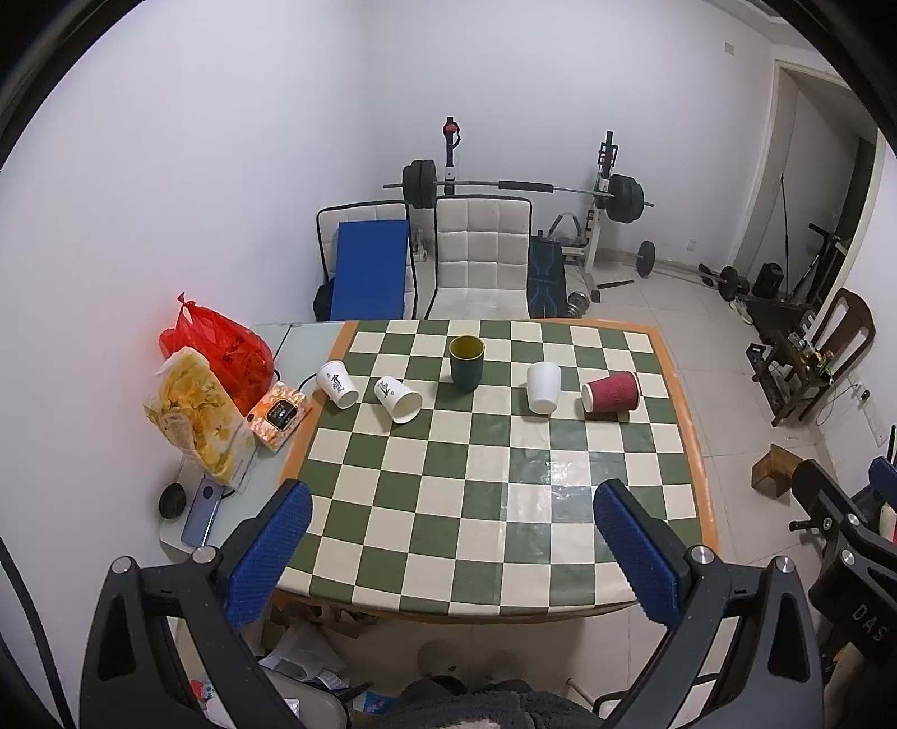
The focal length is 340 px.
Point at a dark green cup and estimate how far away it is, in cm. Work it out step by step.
Position in the image: (467, 362)
Opposite edges: (466, 335), (466, 392)
Apparent size = 392 - 335 = 57 px
True size ≈ 12.5 cm
Depth = focal length × true size / apparent size = 340 × 12.5 / 57 = 74.6 cm
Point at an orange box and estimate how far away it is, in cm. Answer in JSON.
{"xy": [279, 415], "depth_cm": 65.7}
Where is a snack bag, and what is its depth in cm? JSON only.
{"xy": [194, 415], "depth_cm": 46.1}
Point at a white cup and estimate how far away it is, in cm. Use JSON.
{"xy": [542, 387], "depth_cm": 67.3}
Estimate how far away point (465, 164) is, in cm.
202.5
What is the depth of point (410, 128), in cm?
182.8
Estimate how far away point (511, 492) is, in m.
0.599
